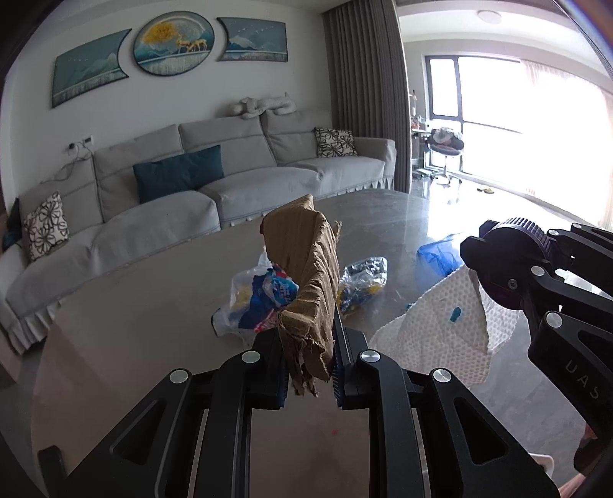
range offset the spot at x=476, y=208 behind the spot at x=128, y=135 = 2.0ft.
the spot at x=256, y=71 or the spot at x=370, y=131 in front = The spot at x=256, y=71.
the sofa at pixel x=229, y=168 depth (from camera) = 5.5ft.
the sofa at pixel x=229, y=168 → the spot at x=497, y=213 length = 8.5ft.
